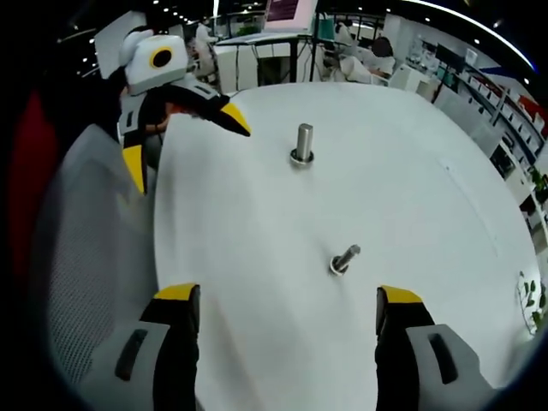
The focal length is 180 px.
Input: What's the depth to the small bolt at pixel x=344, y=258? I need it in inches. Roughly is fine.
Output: about 6 in
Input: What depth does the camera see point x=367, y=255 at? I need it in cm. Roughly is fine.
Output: about 19 cm
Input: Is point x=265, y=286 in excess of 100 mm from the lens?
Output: yes
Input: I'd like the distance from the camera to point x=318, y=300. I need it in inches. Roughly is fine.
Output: about 7 in
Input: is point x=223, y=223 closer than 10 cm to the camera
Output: no
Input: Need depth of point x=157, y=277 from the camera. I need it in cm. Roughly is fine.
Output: about 17 cm
